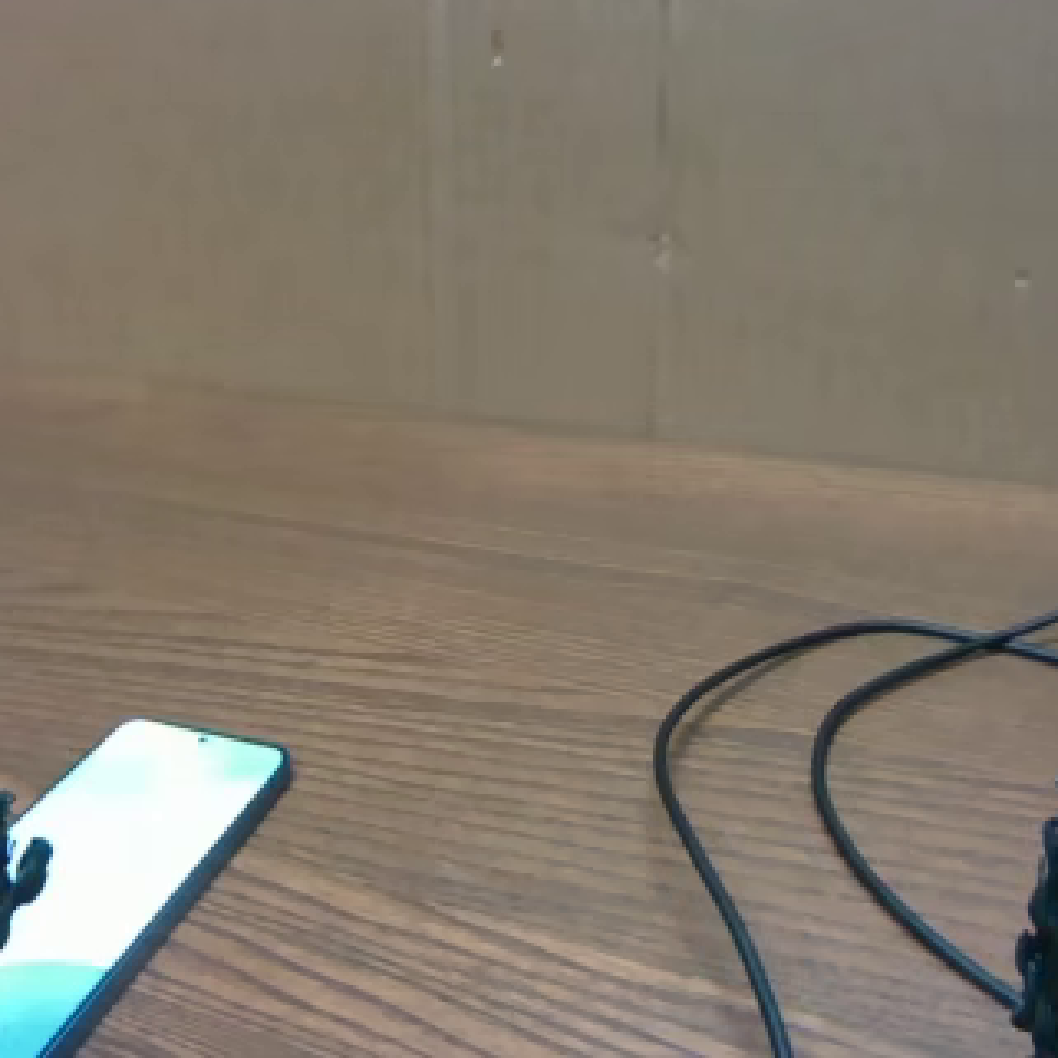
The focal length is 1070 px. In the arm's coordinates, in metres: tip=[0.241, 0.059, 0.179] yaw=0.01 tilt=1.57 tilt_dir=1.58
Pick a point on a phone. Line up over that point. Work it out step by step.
Phone: pixel (130, 832)
Spot straight below the gripper: below the picture
Offset right in the picture ≈ -0.137 m
Offset up in the picture ≈ 0.196 m
Picture right, in the arm's axes = (cos(yaw), sin(yaw)) = (cos(0.01), sin(0.01)) = (1.000, 0.010)
Picture up, in the arm's axes = (-sin(yaw), cos(yaw)) = (-0.010, 1.000)
Move = offset right × picture right + offset up × picture up = -0.137 × (1.000, 0.010) + 0.196 × (-0.010, 1.000) = (-0.139, 0.195) m
Target = tip + move = (0.241, 0.059) + (-0.139, 0.195) = (0.102, 0.254) m
Distance to move = √((-0.139)² + 0.195²) = 0.239 m
Lined up to begin with (within 0.02 m)? 0.239 ≥ 0.02, so no
